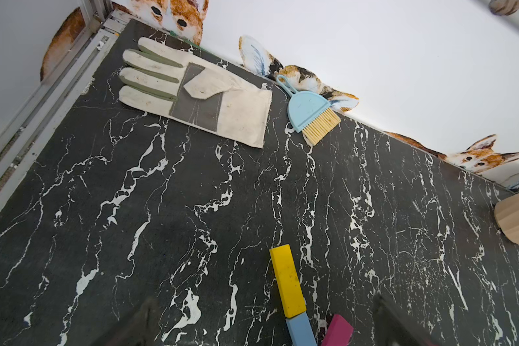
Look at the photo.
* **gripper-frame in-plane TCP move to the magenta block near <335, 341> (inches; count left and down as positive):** (-4, +10)
